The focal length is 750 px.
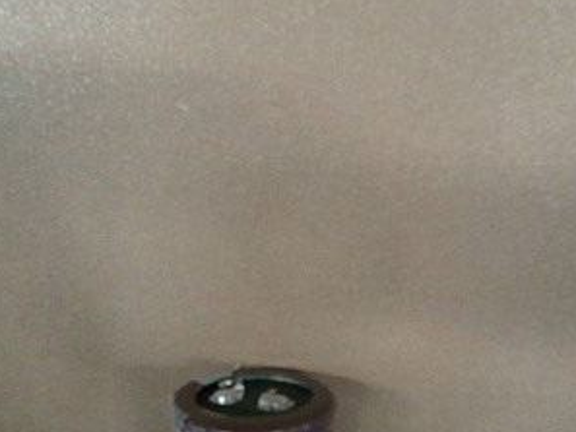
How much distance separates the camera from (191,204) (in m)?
0.146

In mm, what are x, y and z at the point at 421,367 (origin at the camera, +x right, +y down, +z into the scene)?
(26, 30, 145)

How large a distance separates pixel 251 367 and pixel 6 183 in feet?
0.197

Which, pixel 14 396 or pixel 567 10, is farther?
pixel 14 396

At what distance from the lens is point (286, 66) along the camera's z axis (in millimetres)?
140

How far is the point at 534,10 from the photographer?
13.4 centimetres

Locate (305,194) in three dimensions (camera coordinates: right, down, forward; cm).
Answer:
(0.3, -0.4, 14.3)

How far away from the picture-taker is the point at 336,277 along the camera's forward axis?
14.5cm

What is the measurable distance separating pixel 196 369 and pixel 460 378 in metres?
0.052

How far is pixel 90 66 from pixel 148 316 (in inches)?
1.94

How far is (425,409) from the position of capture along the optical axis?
14.6 cm

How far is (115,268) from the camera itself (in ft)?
0.490

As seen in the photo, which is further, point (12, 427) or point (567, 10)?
point (12, 427)

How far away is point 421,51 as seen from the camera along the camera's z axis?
0.450 ft

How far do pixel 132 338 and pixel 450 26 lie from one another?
85mm

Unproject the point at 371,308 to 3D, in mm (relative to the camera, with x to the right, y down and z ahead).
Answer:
(16, 18, 145)

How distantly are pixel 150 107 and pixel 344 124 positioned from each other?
1.45 inches

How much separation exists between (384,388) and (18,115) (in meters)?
0.089

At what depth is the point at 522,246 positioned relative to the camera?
14.0cm

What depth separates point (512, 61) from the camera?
0.136m
